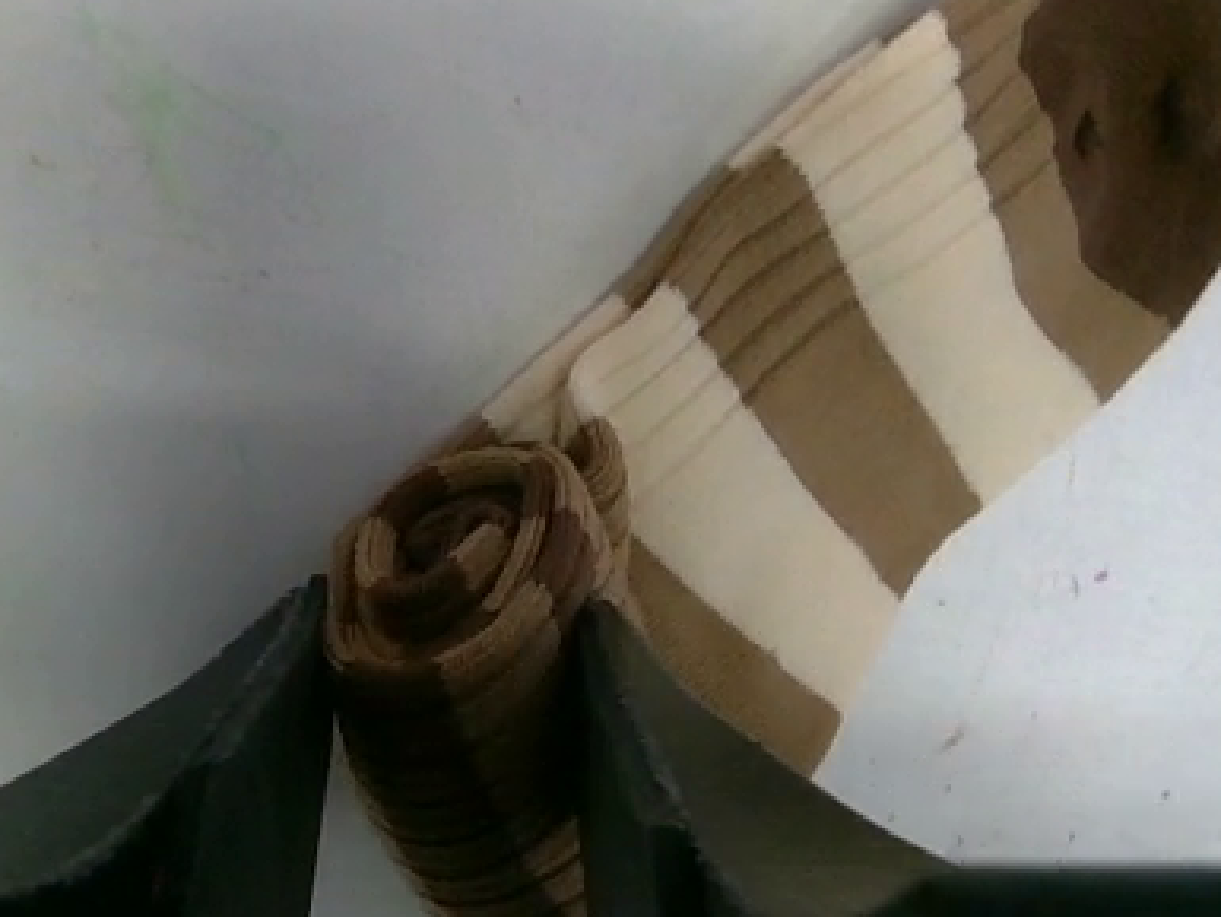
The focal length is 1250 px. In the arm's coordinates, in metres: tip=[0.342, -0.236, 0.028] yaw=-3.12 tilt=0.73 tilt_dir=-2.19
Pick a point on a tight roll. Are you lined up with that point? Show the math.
Tight roll: pixel (461, 579)
Spot straight below the gripper: (453, 622)
Error right in the picture ≈ -0.005 m
Error up in the picture ≈ 0.012 m
Picture right, in the arm's axes = (cos(yaw), sin(yaw)) = (cos(-3.12), sin(-3.12)) = (-1.000, -0.022)
Picture up, in the arm's axes = (-sin(yaw), cos(yaw)) = (0.022, -1.000)
Move = error right × picture right + error up × picture up = -0.005 × (-1.000, -0.022) + 0.012 × (0.022, -1.000) = (0.005, -0.012) m
New position = tip + move = (0.342, -0.236) + (0.005, -0.012) = (0.347, -0.248) m
Length of the move = √(0.005² + (-0.012)²) = 0.013 m
Lined up (within 0.02 m)? 0.013 < 0.02, so yes
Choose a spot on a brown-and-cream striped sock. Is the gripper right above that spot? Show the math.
Brown-and-cream striped sock: pixel (889, 309)
Spot straight below the gripper: (453, 622)
Error right in the picture ≈ 0.076 m
Error up in the picture ≈ 0.030 m
Picture right, in the arm's axes = (cos(yaw), sin(yaw)) = (cos(-3.12), sin(-3.12)) = (-1.000, -0.022)
Picture up, in the arm's axes = (-sin(yaw), cos(yaw)) = (0.022, -1.000)
Move = error right × picture right + error up × picture up = 0.076 × (-1.000, -0.022) + 0.030 × (0.022, -1.000) = (-0.075, -0.032) m
New position = tip + move = (0.342, -0.236) + (-0.075, -0.032) = (0.267, -0.268) m
Length of the move = √((-0.075)² + (-0.032)²) = 0.082 m
Lined up (within 0.02 m)? 0.082 ≥ 0.02, so no
